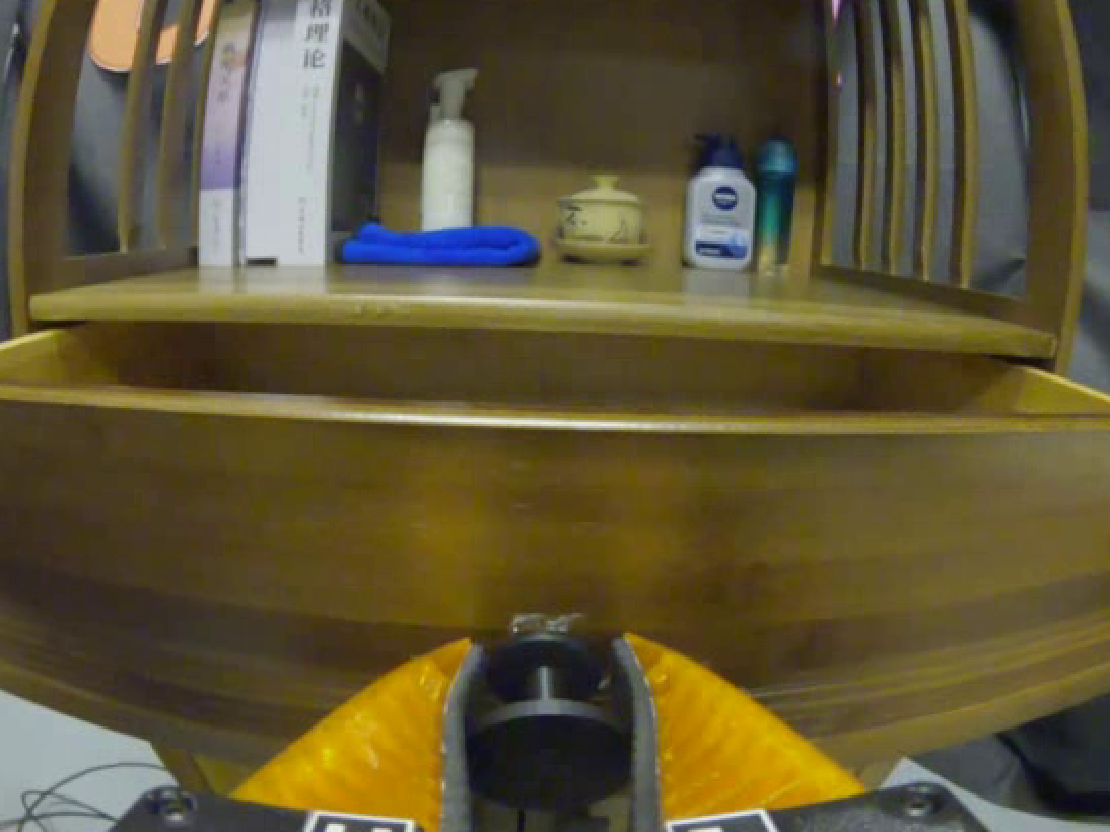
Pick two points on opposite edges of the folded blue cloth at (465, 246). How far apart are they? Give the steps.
Real size ≈ 14.0 cm
Edges: (346, 243), (538, 248)
Size in pixels = √((538 - 346)² + (248 - 243)²) = 192 px
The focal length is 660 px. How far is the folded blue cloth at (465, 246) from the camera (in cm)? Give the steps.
Depth = focal length · real size / size in pixels = 660 · 14.0 / 192 = 48.1 cm
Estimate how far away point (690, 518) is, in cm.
13.5
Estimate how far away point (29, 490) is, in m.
0.129
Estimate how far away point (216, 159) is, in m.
0.406
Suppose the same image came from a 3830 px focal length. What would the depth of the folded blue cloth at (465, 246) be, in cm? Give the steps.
Depth = focal length · real size / size in pixels = 3830 · 14.0 / 192 = 279.3 cm
